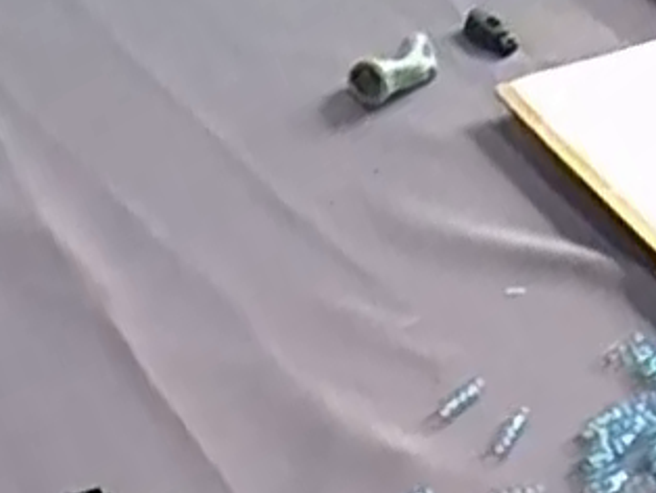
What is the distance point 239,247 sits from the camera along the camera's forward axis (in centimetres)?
50.5

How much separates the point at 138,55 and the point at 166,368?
18.7 centimetres

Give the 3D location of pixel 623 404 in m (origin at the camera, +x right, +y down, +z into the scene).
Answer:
(0.102, 0.055, 0.465)

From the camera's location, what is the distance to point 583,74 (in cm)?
59.1

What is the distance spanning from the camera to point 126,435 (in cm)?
43.4

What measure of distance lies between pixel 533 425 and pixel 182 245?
14.6cm

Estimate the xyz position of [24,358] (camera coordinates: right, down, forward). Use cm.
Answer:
(-10.5, 3.8, 45.5)

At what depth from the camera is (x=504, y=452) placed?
0.45m

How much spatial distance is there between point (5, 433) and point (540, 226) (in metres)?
0.23

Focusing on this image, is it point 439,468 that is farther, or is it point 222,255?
point 222,255

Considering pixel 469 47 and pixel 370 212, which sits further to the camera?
pixel 469 47

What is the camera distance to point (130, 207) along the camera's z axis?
1.685 ft

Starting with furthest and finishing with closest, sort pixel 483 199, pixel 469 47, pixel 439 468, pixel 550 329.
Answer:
1. pixel 469 47
2. pixel 483 199
3. pixel 550 329
4. pixel 439 468

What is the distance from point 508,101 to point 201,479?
237 millimetres

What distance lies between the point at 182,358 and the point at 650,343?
16.9 cm

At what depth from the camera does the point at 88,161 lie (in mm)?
531

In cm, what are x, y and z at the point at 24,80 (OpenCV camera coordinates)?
(-13.1, -7.1, 56.8)

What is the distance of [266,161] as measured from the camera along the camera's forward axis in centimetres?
54.5

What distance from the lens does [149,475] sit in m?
0.42

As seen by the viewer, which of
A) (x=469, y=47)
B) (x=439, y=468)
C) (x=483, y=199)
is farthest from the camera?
(x=469, y=47)

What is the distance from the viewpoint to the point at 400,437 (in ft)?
1.47

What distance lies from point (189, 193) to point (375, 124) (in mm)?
93

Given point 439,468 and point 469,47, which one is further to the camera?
point 469,47
